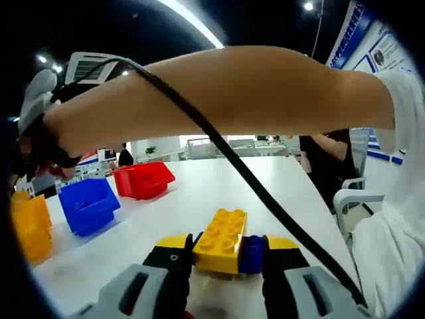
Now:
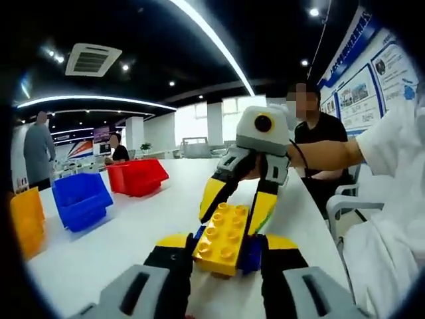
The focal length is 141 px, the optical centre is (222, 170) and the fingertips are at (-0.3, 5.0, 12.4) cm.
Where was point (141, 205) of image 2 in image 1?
[149, 207]
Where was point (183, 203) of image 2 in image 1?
[190, 204]
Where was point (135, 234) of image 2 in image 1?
[145, 236]
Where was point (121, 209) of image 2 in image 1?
[129, 212]
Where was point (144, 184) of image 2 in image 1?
[150, 187]
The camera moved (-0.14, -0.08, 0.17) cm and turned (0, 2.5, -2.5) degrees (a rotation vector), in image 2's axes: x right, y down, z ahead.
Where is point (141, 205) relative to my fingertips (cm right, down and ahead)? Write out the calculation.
In image 1: (149, 207)
Lens distortion: too large to triangulate
Depth by eye ≈ 24.7 cm
Right of the camera ≈ -16.4 cm
Down from the camera ≈ 7.2 cm
Offset = (right, down, depth) − fingertips = (-16.4, 7.2, 24.7) − (-0.3, 5.0, 12.4) = (-16.1, 2.2, 12.3) cm
Would the fingertips close on that exact spot? no
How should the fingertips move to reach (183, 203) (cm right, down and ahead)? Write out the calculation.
In image 1: (190, 204)
Lens distortion: small
With the camera's turn undone = (190, 204) rotated by (0, -2.5, 2.5) degrees = (182, 203)
Disparity in x = 182 − 183 = -1 px, too small to triangulate
Depth by eye ≈ 26.4 cm
Right of the camera ≈ -7.6 cm
Down from the camera ≈ 6.6 cm
Offset = (right, down, depth) − fingertips = (-7.6, 6.6, 26.4) − (-0.3, 5.0, 12.4) = (-7.3, 1.6, 14.0) cm
Would the fingertips close on that exact spot? no
